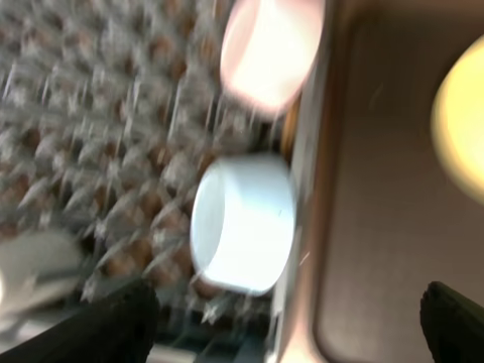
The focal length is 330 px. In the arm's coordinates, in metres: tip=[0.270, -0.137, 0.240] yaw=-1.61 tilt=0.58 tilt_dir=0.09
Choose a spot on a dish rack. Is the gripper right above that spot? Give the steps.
Dish rack: at (103, 120)
Spot straight below the gripper: (308, 242)
Offset right in the image ~ -0.232 m
Offset up in the image ~ 0.133 m
Image right, in the arm's axes = (cos(yaw), sin(yaw)) = (cos(-1.61), sin(-1.61)) = (-0.039, -0.999)
Image up, in the arm's axes = (-sin(yaw), cos(yaw)) = (0.999, -0.039)
Move = offset right * image right + offset up * image up = -0.232 * (-0.039, -0.999) + 0.133 * (0.999, -0.039) = (0.142, 0.227) m
Target = tip + move = (0.270, -0.137) + (0.142, 0.227) = (0.412, 0.090) m
Distance to move = sqrt(0.142**2 + 0.227**2) = 0.268 m
Lined up (within 0.02 m)? 0.268 >= 0.02, so no
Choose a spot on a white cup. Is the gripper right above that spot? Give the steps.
White cup: at (242, 227)
Spot straight below the gripper: (308, 242)
Offset right in the image ~ -0.044 m
Offset up in the image ~ 0.017 m
Image right, in the arm's axes = (cos(yaw), sin(yaw)) = (cos(-1.61), sin(-1.61)) = (-0.039, -0.999)
Image up, in the arm's axes = (-sin(yaw), cos(yaw)) = (0.999, -0.039)
Move = offset right * image right + offset up * image up = -0.044 * (-0.039, -0.999) + 0.017 * (0.999, -0.039) = (0.019, 0.043) m
Target = tip + move = (0.270, -0.137) + (0.019, 0.043) = (0.289, -0.094) m
Distance to move = sqrt(0.019**2 + 0.043**2) = 0.047 m
Lined up (within 0.02 m)? 0.047 >= 0.02, so no
